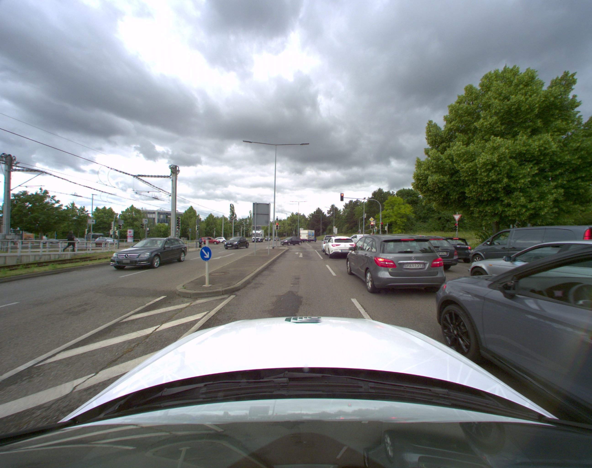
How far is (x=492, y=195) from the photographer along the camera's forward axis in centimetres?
1316

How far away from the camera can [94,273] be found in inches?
366

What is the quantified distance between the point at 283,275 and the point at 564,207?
16276 millimetres

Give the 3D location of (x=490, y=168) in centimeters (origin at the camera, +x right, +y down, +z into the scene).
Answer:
(1063, -353, 1236)

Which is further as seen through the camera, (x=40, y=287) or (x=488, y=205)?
(x=488, y=205)

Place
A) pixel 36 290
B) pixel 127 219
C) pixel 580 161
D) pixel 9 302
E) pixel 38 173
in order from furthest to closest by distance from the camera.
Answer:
pixel 127 219 > pixel 38 173 > pixel 580 161 > pixel 36 290 > pixel 9 302

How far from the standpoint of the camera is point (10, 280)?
7.71 meters

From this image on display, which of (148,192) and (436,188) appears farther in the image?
(148,192)

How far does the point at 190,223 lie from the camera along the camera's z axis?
229 ft

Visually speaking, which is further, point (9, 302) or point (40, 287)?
point (40, 287)

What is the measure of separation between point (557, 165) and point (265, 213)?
1736 cm

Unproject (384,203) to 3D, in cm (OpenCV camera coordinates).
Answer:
(2597, -878, 6822)

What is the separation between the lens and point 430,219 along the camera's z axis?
62468 millimetres

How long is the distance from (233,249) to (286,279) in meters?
18.2

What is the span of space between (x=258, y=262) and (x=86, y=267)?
26.7 ft

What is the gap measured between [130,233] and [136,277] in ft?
231

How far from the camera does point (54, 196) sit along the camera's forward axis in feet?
96.8

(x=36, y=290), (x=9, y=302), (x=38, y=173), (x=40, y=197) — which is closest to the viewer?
(x=9, y=302)

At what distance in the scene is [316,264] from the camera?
11250mm

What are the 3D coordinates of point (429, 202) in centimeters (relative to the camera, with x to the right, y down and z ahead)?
(959, -220, 1636)

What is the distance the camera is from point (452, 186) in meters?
15.0

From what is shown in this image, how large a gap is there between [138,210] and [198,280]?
278 ft

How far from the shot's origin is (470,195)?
540 inches
